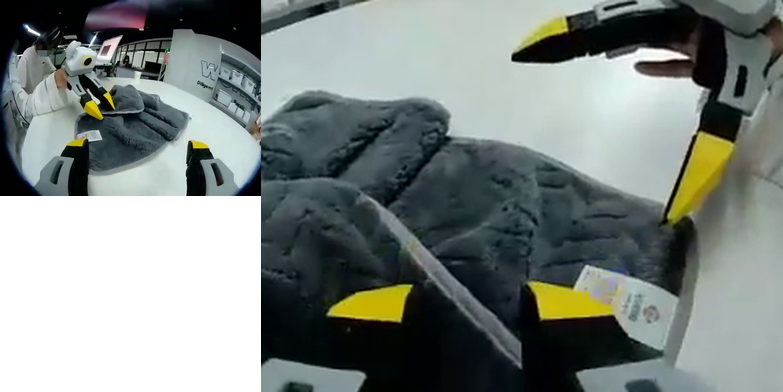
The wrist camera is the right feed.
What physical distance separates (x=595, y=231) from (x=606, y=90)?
20.9 centimetres

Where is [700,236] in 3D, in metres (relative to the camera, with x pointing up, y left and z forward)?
(-0.029, -0.110, 0.191)

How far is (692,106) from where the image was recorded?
32.2 centimetres

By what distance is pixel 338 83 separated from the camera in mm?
358

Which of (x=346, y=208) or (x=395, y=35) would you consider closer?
(x=346, y=208)

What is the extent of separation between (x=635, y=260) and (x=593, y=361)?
0.11 meters

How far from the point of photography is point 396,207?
190 mm

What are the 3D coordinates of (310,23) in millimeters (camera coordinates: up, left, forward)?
(445, 556, 699)

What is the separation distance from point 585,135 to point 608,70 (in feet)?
0.53

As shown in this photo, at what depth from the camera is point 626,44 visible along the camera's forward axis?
22.6 cm

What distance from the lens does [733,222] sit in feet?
0.65

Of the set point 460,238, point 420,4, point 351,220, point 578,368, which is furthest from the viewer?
point 420,4

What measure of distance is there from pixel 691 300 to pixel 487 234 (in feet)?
0.36

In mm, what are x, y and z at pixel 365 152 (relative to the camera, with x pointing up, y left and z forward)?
(28, 106, 215)

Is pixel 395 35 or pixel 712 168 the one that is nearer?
pixel 712 168

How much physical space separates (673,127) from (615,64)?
0.536 ft

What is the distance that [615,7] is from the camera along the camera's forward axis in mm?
215

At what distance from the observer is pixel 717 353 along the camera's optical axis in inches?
5.25

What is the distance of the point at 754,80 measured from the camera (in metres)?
0.15

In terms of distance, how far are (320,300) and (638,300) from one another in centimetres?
13.8

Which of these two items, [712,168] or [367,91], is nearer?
[712,168]

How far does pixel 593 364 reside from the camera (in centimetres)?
7.3

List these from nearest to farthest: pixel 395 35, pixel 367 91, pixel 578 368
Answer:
pixel 578 368 → pixel 367 91 → pixel 395 35
